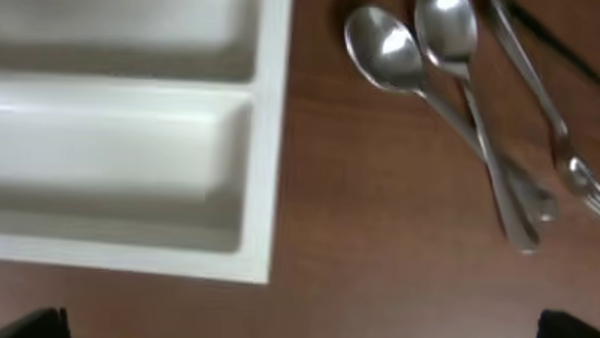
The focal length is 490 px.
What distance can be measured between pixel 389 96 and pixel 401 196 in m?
0.07

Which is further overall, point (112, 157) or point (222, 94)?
point (112, 157)

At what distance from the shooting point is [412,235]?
0.33 meters

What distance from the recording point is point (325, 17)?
1.105 ft

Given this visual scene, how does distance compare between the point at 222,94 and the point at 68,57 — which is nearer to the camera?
the point at 222,94

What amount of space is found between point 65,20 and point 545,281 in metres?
0.38

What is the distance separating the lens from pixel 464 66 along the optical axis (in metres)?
0.33

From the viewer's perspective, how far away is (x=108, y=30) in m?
0.34

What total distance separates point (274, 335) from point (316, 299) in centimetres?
3.8

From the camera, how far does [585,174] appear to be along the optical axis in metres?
0.33

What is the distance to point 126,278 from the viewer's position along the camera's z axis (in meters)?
0.34

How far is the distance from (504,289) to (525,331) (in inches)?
1.23

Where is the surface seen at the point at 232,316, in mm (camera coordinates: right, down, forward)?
(-46, 101, 337)

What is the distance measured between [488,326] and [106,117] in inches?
11.79

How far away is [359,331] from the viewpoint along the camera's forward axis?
334mm

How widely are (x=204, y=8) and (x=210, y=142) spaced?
0.09 metres

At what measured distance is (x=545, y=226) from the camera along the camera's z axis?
1.084ft

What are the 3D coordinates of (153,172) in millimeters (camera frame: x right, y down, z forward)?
(-102, 3, 337)

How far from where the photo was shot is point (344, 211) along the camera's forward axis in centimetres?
33.5

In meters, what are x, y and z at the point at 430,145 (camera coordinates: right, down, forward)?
(0.089, -0.016, 0.334)
